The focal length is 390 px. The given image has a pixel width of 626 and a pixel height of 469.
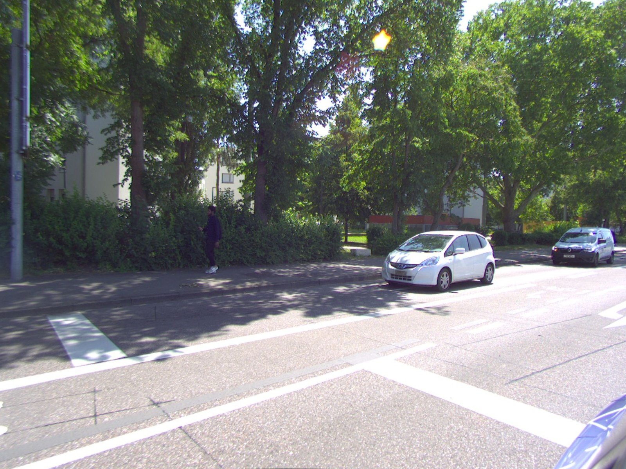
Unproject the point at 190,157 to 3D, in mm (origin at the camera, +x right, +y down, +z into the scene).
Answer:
(-8920, -5394, 27769)

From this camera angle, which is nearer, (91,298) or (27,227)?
(91,298)

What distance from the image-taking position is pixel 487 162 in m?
24.3

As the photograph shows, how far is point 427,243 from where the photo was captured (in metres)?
12.2

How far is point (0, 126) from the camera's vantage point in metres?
8.88

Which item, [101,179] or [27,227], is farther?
[101,179]

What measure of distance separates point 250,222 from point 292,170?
9.86ft

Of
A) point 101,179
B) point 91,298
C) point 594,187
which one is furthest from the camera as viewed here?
point 594,187

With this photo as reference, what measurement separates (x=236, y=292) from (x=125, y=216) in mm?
6072

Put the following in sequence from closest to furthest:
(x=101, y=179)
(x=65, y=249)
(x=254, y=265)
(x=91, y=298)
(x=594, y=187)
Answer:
(x=91, y=298)
(x=65, y=249)
(x=254, y=265)
(x=101, y=179)
(x=594, y=187)

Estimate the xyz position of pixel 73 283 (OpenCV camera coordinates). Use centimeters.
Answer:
(-521, 104, 815)

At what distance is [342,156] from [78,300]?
25188 millimetres

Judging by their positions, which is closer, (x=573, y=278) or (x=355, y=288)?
(x=355, y=288)

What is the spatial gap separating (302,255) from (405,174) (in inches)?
319

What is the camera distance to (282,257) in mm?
13758

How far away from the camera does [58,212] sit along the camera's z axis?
31.3 ft

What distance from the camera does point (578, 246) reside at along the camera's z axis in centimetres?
1847

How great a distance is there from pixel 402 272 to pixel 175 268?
642 cm

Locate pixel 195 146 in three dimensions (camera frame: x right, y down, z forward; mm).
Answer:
(-8623, -6208, 28018)

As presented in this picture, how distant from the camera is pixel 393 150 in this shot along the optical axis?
2019 centimetres

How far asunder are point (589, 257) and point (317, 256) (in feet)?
41.6

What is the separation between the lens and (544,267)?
17006mm

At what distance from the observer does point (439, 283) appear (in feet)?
32.6
